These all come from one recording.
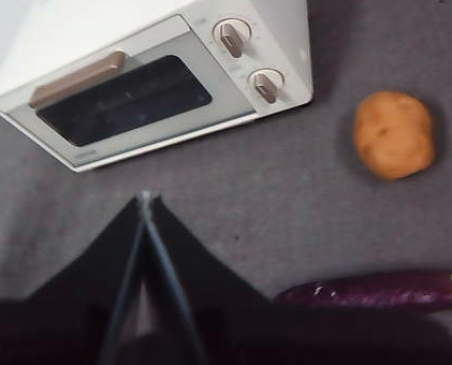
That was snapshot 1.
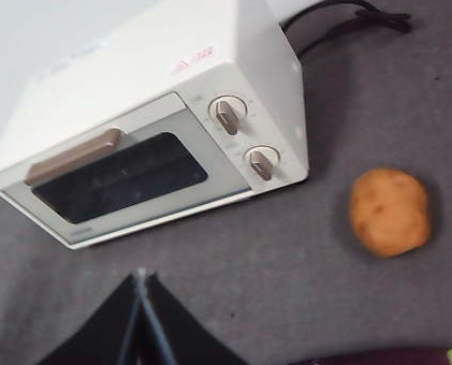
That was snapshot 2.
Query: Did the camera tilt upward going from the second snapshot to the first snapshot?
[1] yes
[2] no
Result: 2
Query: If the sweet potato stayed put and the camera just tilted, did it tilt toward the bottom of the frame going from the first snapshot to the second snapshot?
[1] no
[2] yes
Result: 1
